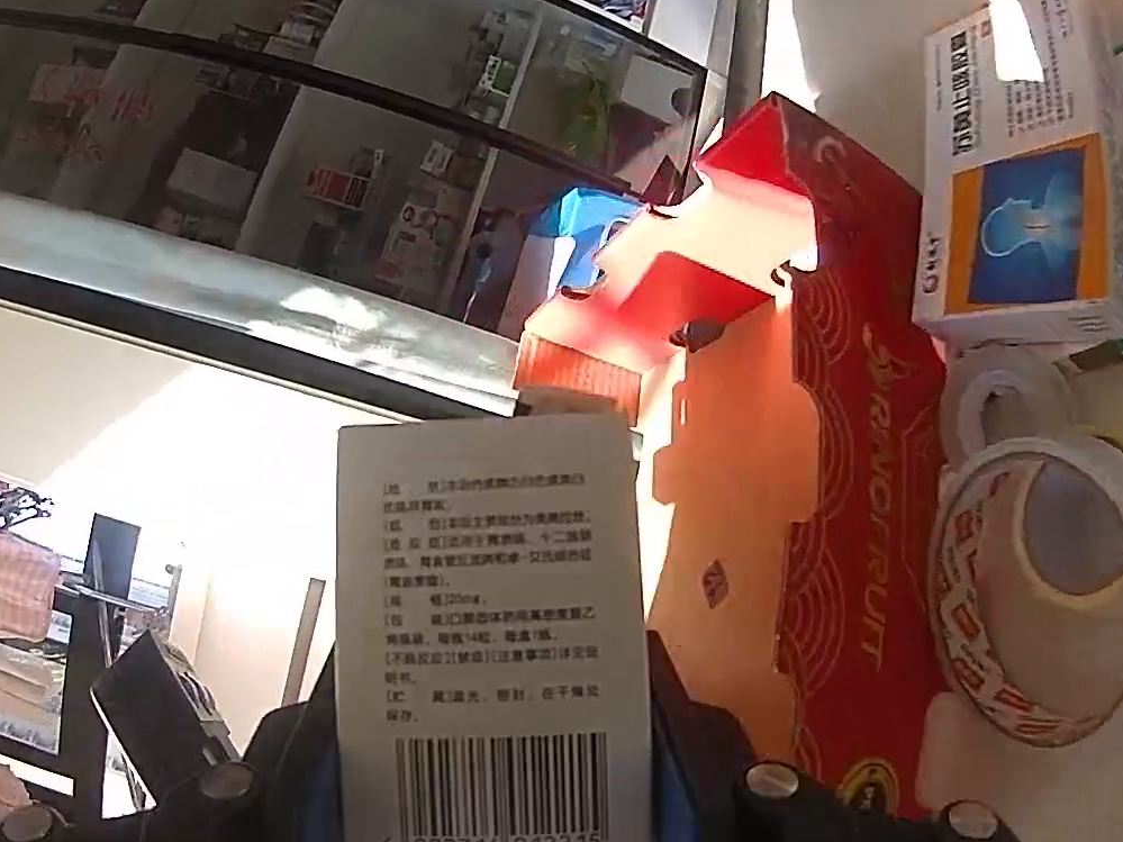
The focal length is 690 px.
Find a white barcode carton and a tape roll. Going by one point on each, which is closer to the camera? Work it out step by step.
White barcode carton: at (491, 686), depth ≈ 9.2 cm
Tape roll: at (985, 372), depth ≈ 17.8 cm
Depths: 9.2 < 17.8
Answer: white barcode carton
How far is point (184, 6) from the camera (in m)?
1.189
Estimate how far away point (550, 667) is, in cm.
9.3
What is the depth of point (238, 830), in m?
0.070
